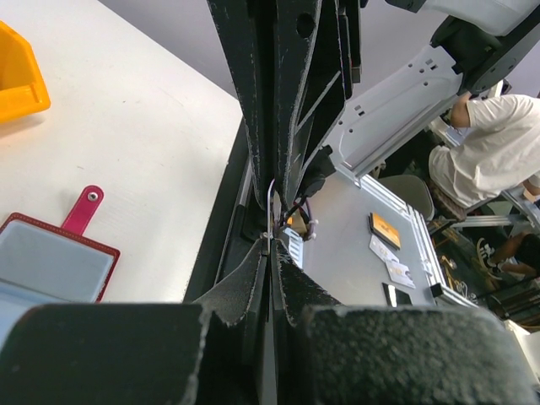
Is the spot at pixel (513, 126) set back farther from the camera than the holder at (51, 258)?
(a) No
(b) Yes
b
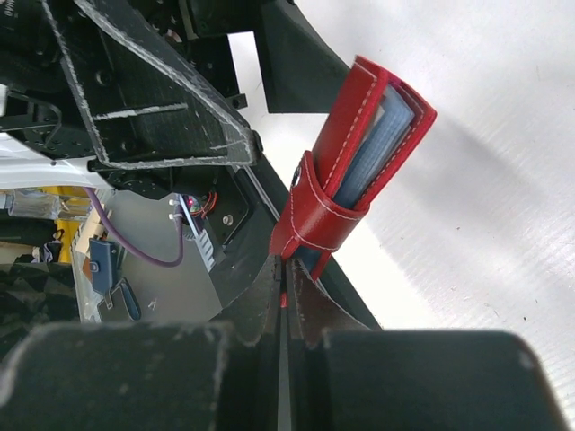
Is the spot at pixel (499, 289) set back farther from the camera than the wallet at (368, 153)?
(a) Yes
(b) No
a
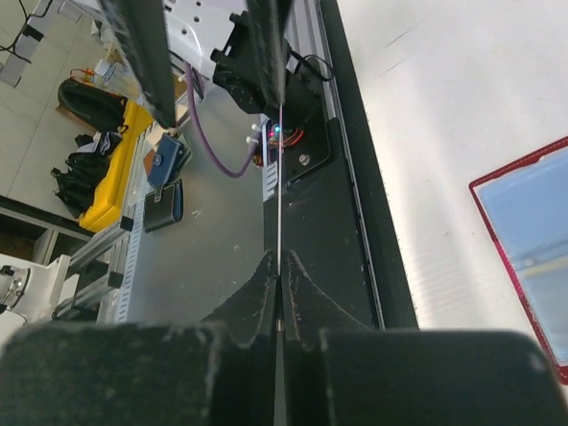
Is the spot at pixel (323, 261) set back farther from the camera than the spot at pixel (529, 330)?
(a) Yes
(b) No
a
